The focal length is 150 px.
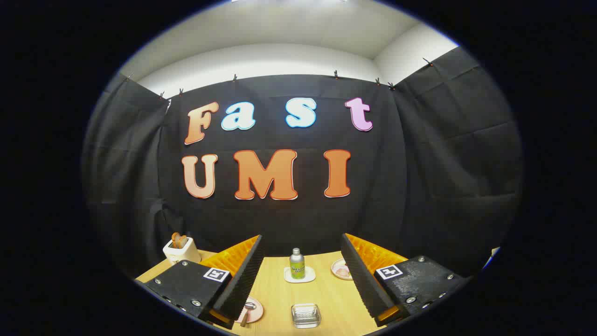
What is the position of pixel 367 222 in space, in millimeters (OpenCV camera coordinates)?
(391, 331, 820)

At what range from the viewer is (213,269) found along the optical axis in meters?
0.063

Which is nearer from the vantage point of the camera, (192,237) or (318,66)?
(192,237)

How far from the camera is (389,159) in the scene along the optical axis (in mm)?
821

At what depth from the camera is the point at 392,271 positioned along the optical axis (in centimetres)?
5.8

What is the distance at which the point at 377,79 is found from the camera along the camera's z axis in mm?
893

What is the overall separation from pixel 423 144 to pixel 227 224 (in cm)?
127.3

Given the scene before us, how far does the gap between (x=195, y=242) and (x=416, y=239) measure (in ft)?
4.739

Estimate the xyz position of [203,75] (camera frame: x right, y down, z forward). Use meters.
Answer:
(-0.815, -0.930, 0.785)

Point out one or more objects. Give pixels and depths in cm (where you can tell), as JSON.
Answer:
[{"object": "small clear glass dish", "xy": [306, 316]}, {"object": "small pink plate", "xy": [254, 311]}, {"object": "pale square coaster", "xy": [309, 275], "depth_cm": 52.1}, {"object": "white toaster", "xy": [181, 250]}, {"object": "tabletop", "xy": [326, 294]}]

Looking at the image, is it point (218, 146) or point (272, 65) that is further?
point (272, 65)

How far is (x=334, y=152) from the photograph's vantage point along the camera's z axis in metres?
0.809

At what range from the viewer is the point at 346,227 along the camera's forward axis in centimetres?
80.8

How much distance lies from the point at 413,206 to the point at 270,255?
3.040 feet

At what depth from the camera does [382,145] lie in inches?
32.88

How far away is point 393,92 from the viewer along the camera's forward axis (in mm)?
850

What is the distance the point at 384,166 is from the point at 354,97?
1.772ft

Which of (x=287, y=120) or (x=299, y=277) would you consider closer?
(x=299, y=277)
